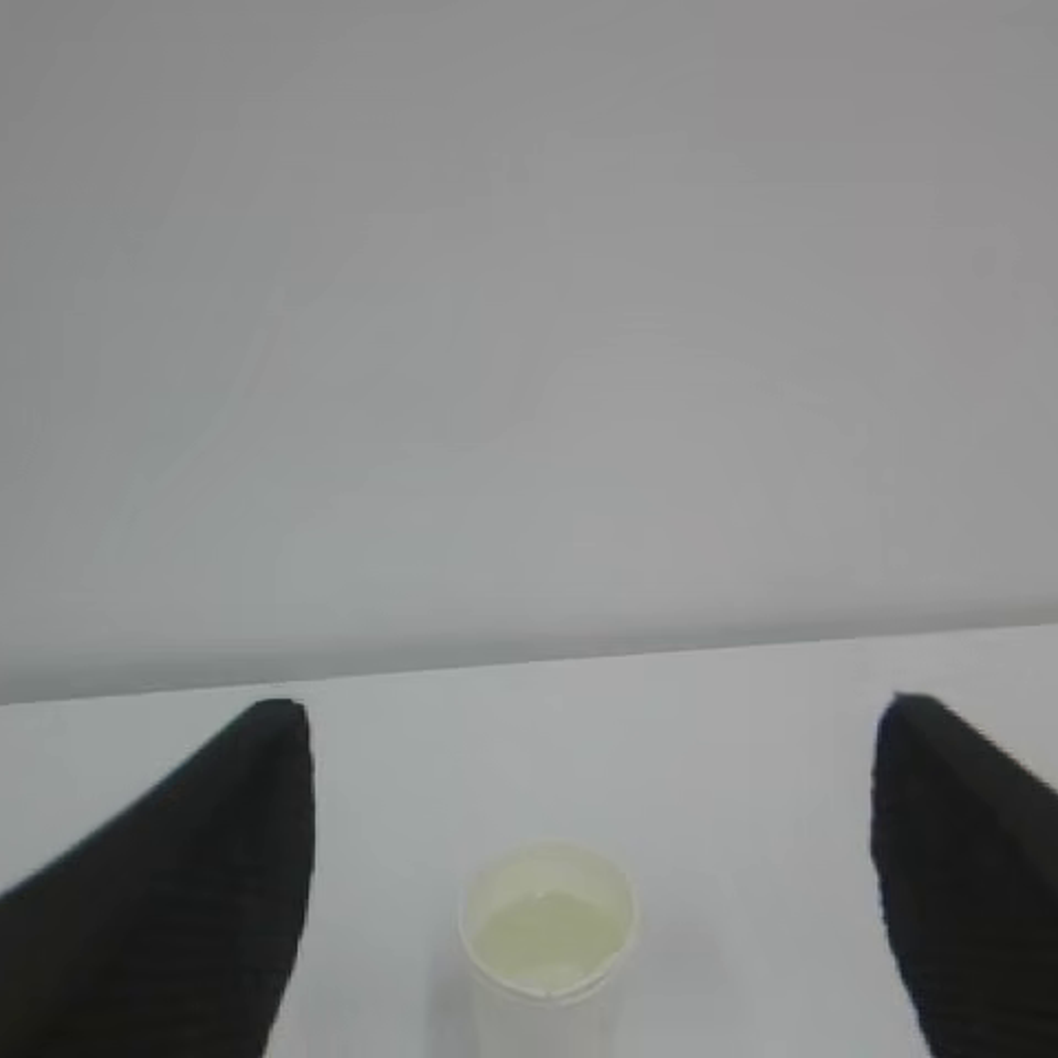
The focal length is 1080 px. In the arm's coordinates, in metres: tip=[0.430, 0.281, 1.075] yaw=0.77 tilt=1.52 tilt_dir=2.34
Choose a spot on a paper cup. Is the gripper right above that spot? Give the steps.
Paper cup: pixel (545, 951)
Where the gripper would land: below the image
Gap right in the image ≈ -0.003 m
Gap up in the image ≈ 0.211 m
Image right, in the arm's axes = (cos(yaw), sin(yaw)) = (cos(0.77), sin(0.77)) = (0.718, 0.696)
Image up, in the arm's axes = (-sin(yaw), cos(yaw)) = (-0.696, 0.718)
Move = gap right × image right + gap up × image up = -0.003 × (0.718, 0.696) + 0.211 × (-0.696, 0.718) = (-0.149, 0.149) m
New position = tip + move = (0.430, 0.281) + (-0.149, 0.149) = (0.281, 0.430) m
Length of the move = √((-0.149)² + 0.149²) = 0.211 m
Lined up (within 0.02 m)? 0.211 ≥ 0.02, so no
